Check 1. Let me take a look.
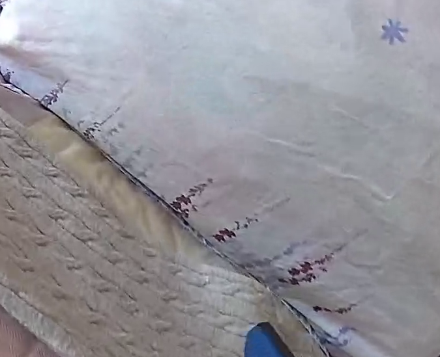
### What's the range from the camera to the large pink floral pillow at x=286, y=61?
Close to 229 millimetres.

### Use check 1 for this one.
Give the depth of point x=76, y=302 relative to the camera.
Maybe 175 millimetres.

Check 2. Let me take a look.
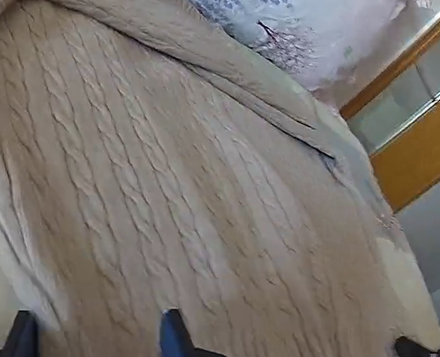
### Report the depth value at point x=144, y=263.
Estimated at 158 millimetres.

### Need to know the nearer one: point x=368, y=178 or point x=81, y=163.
Point x=81, y=163 is closer to the camera.

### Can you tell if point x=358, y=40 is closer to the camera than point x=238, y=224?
no

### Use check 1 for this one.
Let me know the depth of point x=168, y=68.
That's 233 millimetres.

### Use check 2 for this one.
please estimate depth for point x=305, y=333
213 millimetres or so.

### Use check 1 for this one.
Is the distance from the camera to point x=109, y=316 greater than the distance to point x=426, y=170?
no

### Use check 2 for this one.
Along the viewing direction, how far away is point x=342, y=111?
1045 millimetres, roughly.

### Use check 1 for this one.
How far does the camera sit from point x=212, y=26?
Around 225 millimetres.

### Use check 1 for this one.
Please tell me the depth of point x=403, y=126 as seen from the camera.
Close to 241 millimetres.

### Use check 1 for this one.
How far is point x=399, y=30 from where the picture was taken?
Maybe 227 millimetres.

